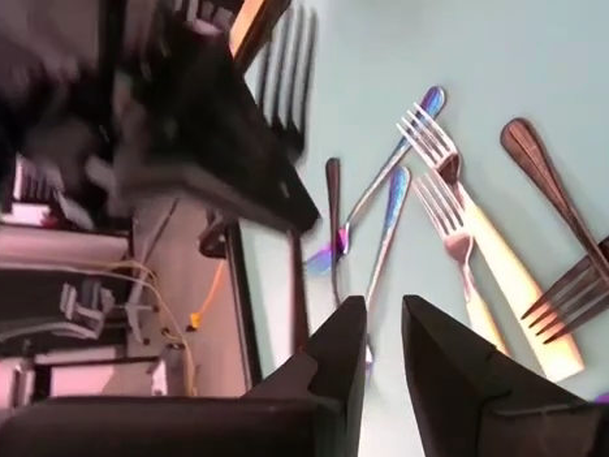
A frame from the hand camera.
Question: How far should I advance the hand so its fingertips are level with the glossy iridescent blue-purple fork at x=319, y=262?
Answer: 266mm.

Question: Camera view: the dark fork at x=579, y=297 left or right of the gripper?
Answer: Right.

Question: Lateral offset, tool tip to the glossy iridescent blue-purple fork at x=319, y=262?
Answer: Left by 32mm.

